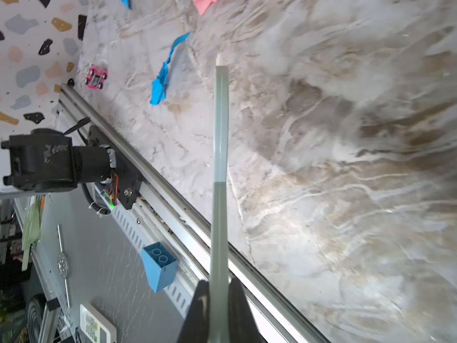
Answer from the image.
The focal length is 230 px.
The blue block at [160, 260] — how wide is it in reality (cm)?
4.7 cm
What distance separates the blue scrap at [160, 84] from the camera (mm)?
343 mm
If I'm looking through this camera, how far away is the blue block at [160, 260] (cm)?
32.4 cm
